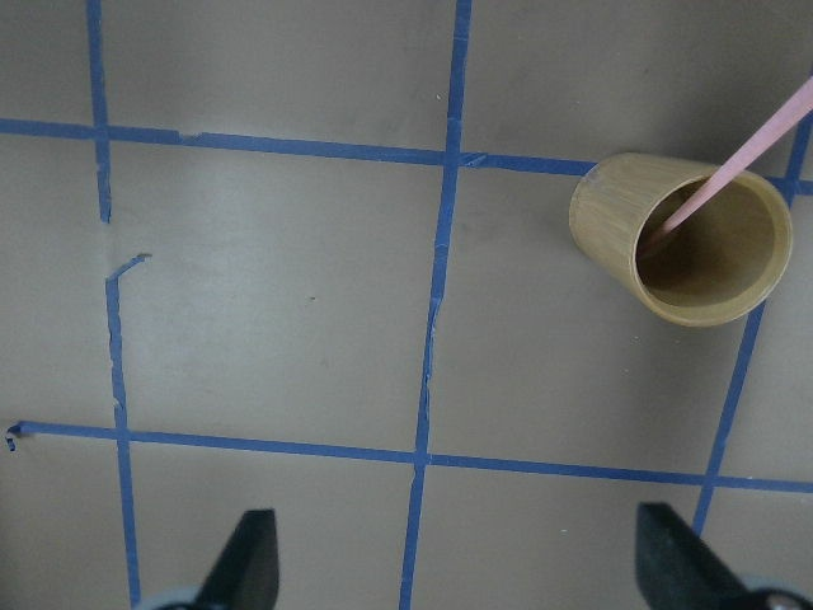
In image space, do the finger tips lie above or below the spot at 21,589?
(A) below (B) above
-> (B)
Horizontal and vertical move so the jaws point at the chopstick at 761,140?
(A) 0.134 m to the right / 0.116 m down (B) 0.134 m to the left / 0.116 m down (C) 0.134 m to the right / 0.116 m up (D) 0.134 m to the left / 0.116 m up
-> (C)
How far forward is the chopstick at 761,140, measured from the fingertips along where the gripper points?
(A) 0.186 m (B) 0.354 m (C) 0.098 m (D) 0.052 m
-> (C)
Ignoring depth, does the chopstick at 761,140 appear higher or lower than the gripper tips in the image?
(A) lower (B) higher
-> (B)
